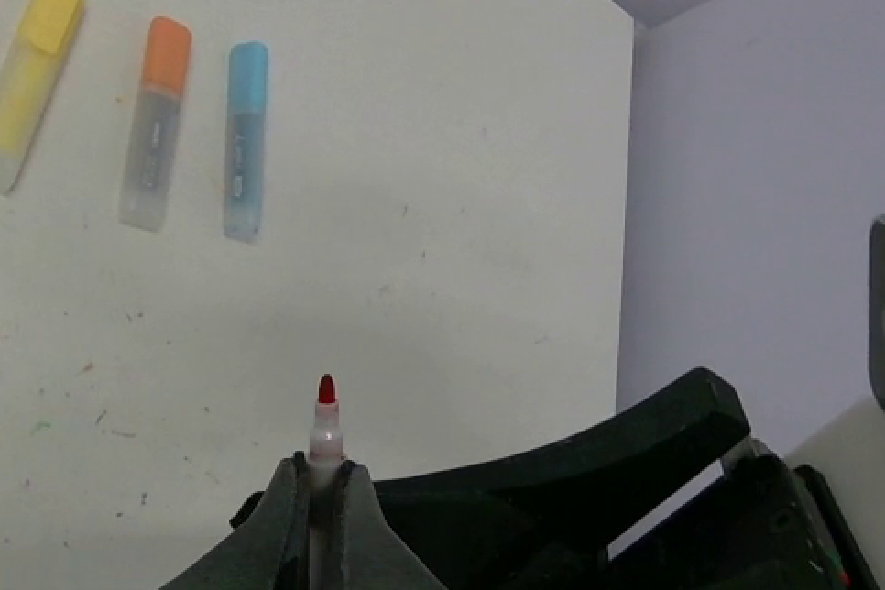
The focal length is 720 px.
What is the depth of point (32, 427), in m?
0.368
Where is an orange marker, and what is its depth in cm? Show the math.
Location: (169, 41)
Endpoints: (139, 226), (171, 20)
Span in the image = √((171 − 139)² + (226 − 20)²) = 208 px
Physical span ≈ 12.0 cm
Distance = focal length × physical span ÷ span in the image = 720 × 12.0 ÷ 208 = 41.5 cm
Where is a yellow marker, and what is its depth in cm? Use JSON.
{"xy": [39, 50], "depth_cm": 36.2}
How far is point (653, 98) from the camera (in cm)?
74.9
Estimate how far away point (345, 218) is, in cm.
49.6
